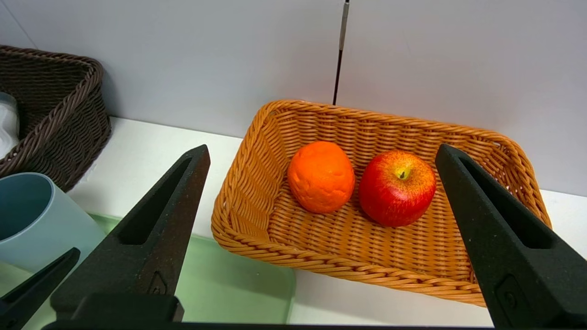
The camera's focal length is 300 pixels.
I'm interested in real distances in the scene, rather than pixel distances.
Point (x=498, y=273) and point (x=77, y=30) sit about 465 millimeters from each other.
When point (x=498, y=273) and point (x=380, y=32) are compared by distance to the camera, the closer is point (x=498, y=273).
The distance from the camera to point (x=370, y=202) is 310 millimeters.
Weighing point (x=77, y=30) against point (x=485, y=230) for camera distance, the nearer is point (x=485, y=230).
The depth of point (x=555, y=30) is 245 millimeters.
The range from the camera to point (x=278, y=48) is 314 millimeters.
